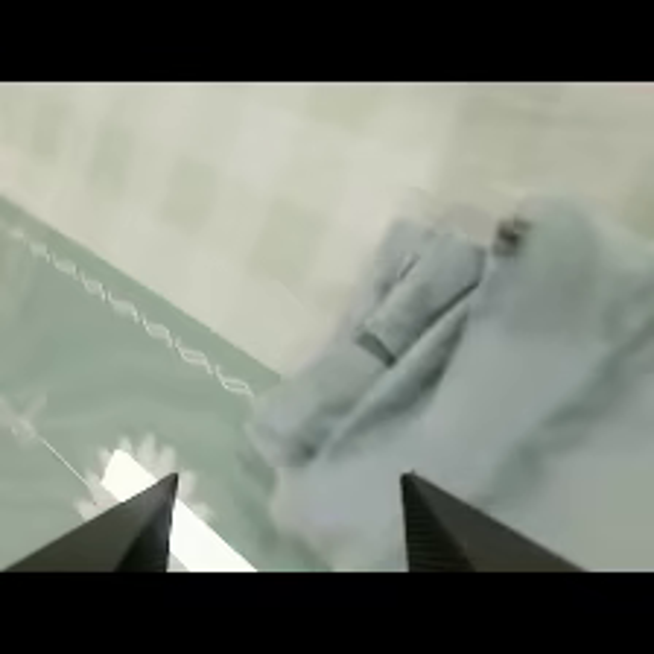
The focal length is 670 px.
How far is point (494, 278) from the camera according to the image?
0.830 feet

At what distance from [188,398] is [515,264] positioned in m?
0.194

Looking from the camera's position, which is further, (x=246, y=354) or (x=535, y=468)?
(x=246, y=354)

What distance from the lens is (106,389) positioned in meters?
0.419

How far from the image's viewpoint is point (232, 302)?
35.3cm

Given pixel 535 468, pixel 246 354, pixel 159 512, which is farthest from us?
pixel 246 354

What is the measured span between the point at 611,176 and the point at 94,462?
0.327 meters

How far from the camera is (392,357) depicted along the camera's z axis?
11.35 inches

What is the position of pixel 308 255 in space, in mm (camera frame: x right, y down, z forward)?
(12, -52, 321)

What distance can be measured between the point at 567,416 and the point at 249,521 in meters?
0.166

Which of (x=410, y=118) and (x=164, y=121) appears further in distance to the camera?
(x=164, y=121)

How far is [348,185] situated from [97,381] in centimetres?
21.1

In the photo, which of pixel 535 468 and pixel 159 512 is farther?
pixel 535 468

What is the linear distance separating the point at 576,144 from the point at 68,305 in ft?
1.069

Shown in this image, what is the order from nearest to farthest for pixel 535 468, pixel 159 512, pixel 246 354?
1. pixel 159 512
2. pixel 535 468
3. pixel 246 354

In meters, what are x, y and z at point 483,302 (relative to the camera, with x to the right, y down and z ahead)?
(0.077, -0.024, 0.257)

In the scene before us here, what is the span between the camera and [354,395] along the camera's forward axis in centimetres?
29.4

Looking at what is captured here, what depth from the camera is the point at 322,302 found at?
31.4 centimetres

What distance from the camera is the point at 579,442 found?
9.43 inches

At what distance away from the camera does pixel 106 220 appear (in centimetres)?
42.5

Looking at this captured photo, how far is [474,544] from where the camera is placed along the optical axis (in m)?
0.146

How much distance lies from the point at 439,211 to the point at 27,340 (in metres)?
0.323

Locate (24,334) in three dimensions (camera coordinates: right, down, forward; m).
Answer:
(-0.186, -0.021, 0.483)
